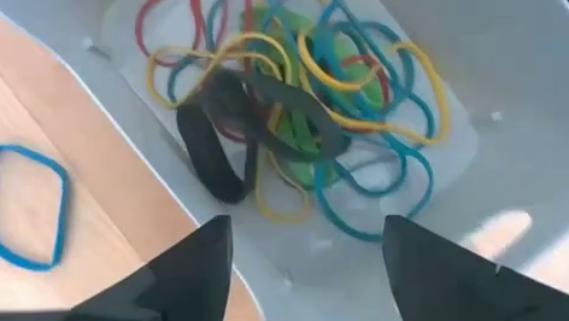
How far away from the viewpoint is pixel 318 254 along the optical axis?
198mm

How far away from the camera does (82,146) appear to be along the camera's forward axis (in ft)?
0.642

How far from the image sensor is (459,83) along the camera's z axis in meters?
0.193

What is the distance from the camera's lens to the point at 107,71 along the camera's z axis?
180mm

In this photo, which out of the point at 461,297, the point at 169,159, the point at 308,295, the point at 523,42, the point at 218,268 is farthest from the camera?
the point at 308,295

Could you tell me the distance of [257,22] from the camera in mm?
193

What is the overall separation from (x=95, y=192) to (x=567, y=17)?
0.676ft

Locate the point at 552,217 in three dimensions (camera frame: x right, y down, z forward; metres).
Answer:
(0.089, 0.019, 0.133)

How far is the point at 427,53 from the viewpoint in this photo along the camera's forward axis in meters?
0.196

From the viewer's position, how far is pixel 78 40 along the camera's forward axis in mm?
170

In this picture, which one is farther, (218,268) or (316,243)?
(316,243)

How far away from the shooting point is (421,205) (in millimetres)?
196

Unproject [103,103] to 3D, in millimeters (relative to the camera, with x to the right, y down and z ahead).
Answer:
(-68, -21, 144)

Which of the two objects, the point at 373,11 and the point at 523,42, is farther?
the point at 373,11

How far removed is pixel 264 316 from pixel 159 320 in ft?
0.253

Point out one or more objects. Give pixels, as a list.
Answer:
- clear plastic bin (553, 139)

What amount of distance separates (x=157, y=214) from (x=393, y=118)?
0.421 feet

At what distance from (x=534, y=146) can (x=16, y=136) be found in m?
0.241
